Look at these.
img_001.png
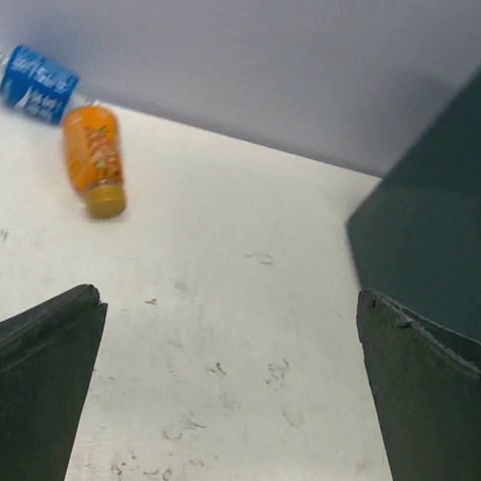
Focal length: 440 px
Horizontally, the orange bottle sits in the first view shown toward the left.
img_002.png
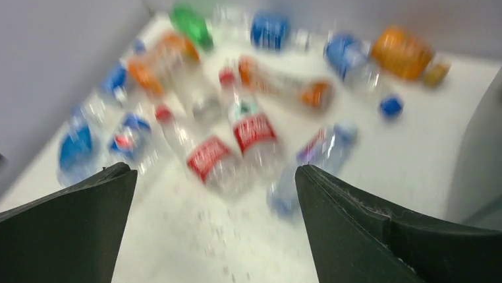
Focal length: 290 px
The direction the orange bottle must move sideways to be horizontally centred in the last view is left.
